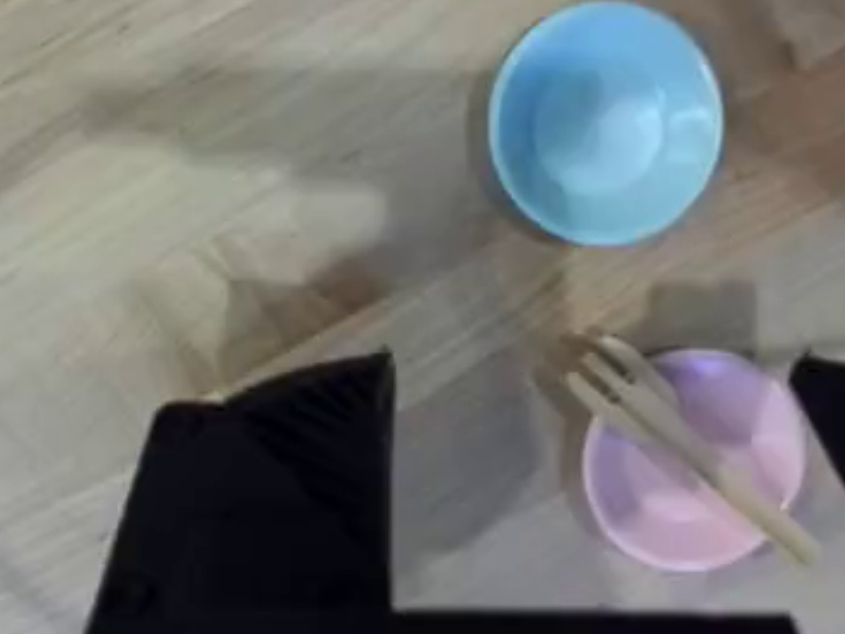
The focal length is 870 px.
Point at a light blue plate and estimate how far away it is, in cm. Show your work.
Position in the image: (603, 121)
Edges: (604, 1), (604, 246)
Size in the image = 246 - 1 = 245 px
Actual size ≈ 8.0 cm
Distance from the camera = focal length × actual size / size in the image = 870 × 8.0 / 245 = 28.4 cm
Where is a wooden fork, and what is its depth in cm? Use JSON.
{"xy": [690, 450], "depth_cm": 30.3}
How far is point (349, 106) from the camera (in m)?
0.29
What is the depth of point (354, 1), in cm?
29.0
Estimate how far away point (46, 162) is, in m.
0.29
